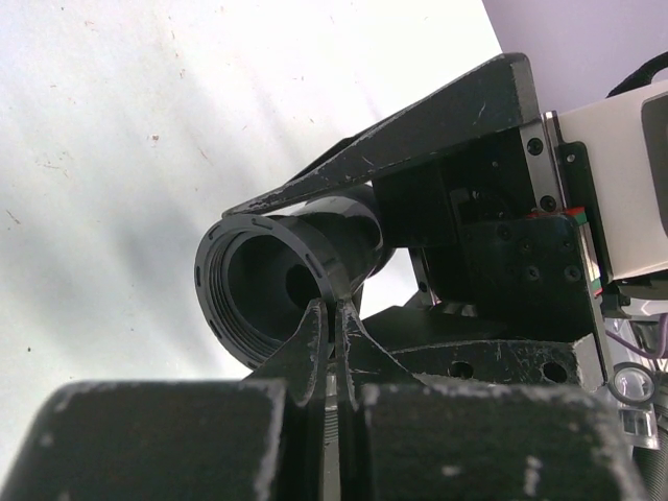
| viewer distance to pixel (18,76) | 255 mm |
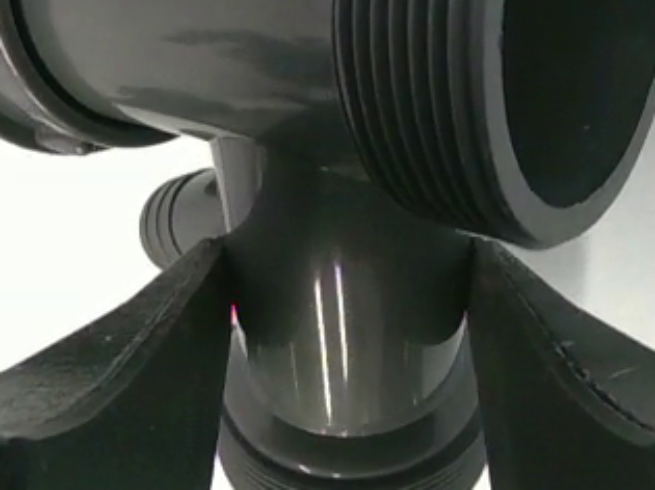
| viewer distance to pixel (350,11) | 88 mm |
